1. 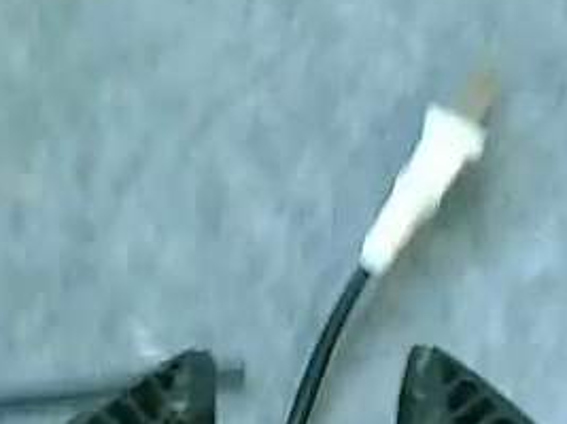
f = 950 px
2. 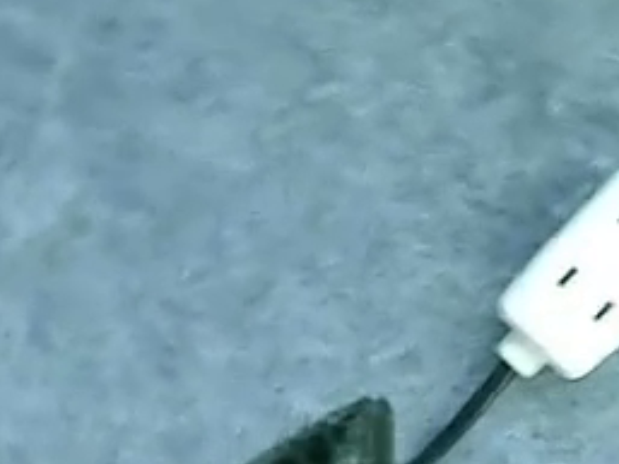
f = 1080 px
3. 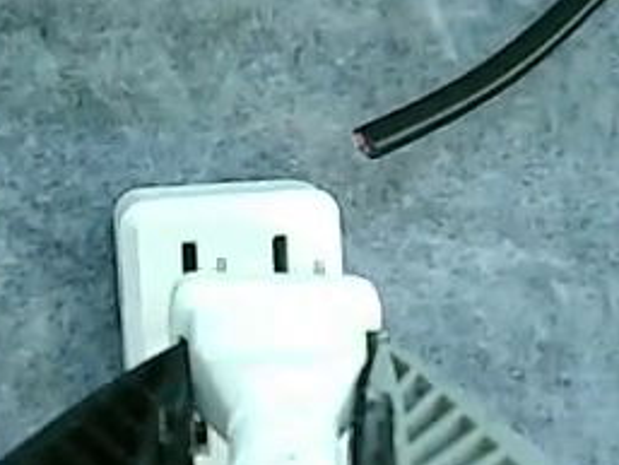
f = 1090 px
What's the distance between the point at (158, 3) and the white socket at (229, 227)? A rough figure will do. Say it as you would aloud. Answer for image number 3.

Four centimetres.

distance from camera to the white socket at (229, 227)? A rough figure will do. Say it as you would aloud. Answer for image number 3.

Fourteen centimetres.

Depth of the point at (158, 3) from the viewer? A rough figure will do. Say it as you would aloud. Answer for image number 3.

Fifteen centimetres.

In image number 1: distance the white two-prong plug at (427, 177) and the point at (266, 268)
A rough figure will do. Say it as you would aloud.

Five centimetres.

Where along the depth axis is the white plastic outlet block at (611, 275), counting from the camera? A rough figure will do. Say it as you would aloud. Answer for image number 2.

Twenty-six centimetres.

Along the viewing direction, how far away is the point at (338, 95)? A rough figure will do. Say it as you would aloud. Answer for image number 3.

Sixteen centimetres.

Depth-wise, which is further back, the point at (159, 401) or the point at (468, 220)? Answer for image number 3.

The point at (468, 220).

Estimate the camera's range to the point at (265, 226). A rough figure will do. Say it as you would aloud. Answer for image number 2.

Twenty-eight centimetres.

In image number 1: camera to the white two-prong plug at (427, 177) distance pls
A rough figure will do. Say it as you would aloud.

Twenty-two centimetres.

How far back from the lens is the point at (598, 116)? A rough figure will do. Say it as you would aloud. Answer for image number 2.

Twenty-seven centimetres.

